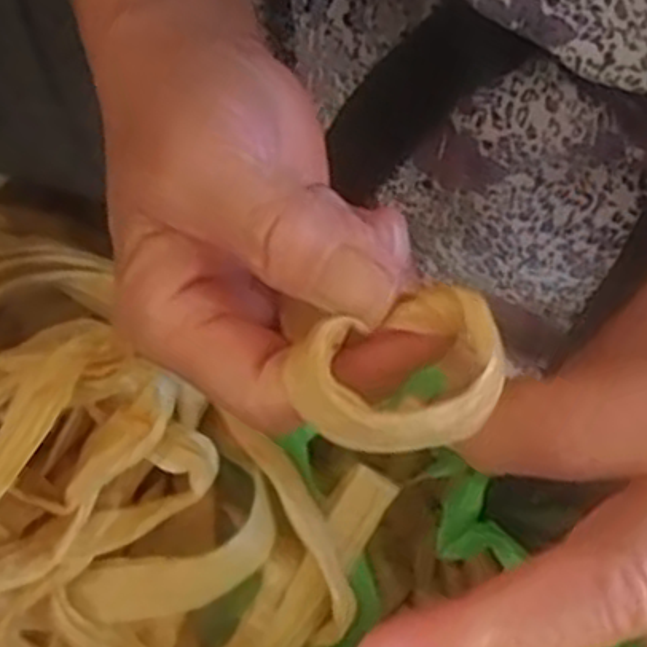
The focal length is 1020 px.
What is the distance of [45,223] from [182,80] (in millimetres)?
415

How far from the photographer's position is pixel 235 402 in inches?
9.09

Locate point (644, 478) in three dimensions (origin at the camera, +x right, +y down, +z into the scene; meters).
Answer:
(0.065, 0.031, 0.207)

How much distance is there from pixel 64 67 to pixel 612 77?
10.23 inches

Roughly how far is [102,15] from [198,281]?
88mm

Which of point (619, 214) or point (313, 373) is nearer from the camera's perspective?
point (313, 373)

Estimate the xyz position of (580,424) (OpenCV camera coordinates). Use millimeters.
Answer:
(52, 20, 207)

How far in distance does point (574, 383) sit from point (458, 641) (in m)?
0.058

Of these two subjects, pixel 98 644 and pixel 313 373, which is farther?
pixel 98 644

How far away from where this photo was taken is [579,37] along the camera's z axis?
11.19 inches

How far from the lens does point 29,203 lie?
0.631 m

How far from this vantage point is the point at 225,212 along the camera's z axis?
22.4cm

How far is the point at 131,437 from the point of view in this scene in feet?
1.507

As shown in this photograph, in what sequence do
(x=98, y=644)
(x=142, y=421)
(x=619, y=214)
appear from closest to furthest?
(x=619, y=214) < (x=142, y=421) < (x=98, y=644)

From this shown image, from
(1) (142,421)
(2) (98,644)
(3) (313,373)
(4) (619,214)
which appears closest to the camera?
(3) (313,373)

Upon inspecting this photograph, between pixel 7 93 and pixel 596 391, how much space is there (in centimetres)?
34.0

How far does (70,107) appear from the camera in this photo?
457 mm

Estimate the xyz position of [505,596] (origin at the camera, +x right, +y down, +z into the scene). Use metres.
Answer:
(0.033, 0.050, 0.189)

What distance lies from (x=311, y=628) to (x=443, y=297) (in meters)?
0.330

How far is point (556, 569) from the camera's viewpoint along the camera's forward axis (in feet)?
0.621

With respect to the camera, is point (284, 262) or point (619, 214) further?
point (619, 214)

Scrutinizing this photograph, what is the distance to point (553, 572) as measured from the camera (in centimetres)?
18.9

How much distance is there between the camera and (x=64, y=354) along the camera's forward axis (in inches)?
17.21
